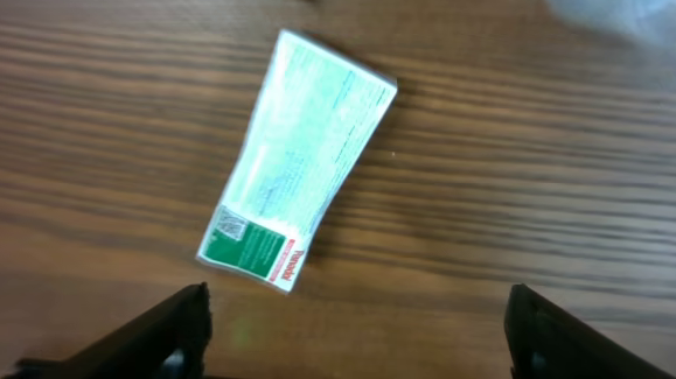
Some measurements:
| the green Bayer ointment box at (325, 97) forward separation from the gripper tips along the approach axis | 3 inches |
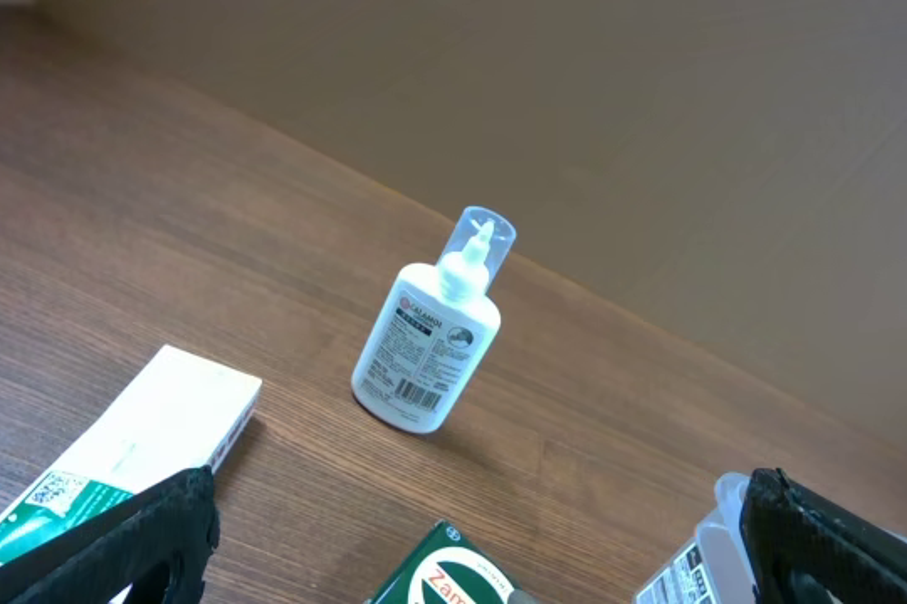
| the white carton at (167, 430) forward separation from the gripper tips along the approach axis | 5 inches |
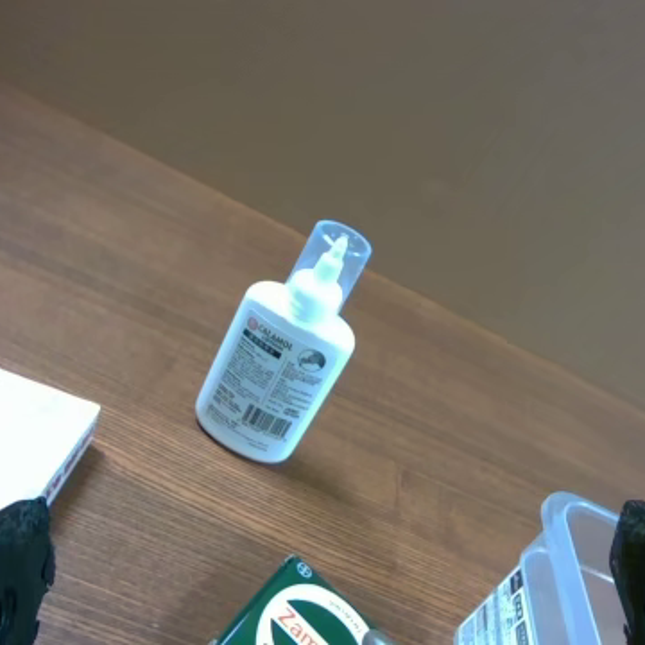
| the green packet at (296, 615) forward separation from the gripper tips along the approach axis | 4 inches |
